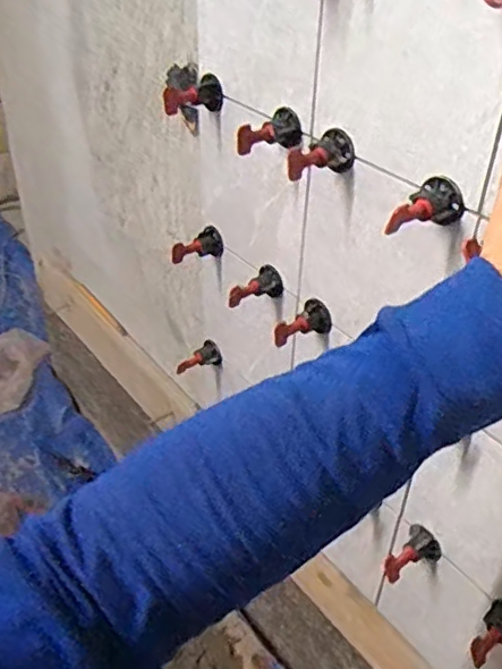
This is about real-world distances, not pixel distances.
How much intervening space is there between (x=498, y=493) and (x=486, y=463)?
0.084 feet

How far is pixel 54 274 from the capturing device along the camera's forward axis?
3.759 ft

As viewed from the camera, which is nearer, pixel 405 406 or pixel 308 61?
pixel 405 406

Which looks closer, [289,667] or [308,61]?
[308,61]

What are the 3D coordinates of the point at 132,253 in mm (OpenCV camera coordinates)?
(-165, -113, 892)

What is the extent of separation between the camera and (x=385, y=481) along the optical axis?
28.7 cm

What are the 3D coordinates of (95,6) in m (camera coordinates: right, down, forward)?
(-0.173, -0.366, 0.701)

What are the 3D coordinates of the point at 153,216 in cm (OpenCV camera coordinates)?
(-11.9, -14.5, 78.0)

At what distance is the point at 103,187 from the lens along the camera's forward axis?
2.952ft

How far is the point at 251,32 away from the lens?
0.48 m

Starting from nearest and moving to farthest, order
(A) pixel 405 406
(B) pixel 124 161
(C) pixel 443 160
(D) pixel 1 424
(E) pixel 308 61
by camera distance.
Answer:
(A) pixel 405 406
(C) pixel 443 160
(E) pixel 308 61
(B) pixel 124 161
(D) pixel 1 424

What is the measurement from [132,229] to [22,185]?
478mm

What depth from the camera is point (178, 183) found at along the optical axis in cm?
70.2

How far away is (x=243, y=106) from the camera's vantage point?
522 mm

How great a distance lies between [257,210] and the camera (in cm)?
56.7

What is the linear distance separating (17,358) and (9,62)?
630 mm

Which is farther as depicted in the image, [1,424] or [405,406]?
[1,424]

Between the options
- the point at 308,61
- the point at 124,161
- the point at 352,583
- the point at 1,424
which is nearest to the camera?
the point at 308,61

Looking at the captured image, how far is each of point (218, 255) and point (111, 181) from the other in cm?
29.1

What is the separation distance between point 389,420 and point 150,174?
55.8 centimetres

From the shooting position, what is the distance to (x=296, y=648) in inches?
36.36

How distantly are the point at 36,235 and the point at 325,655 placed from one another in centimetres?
84.9

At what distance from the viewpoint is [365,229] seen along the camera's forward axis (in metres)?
0.47
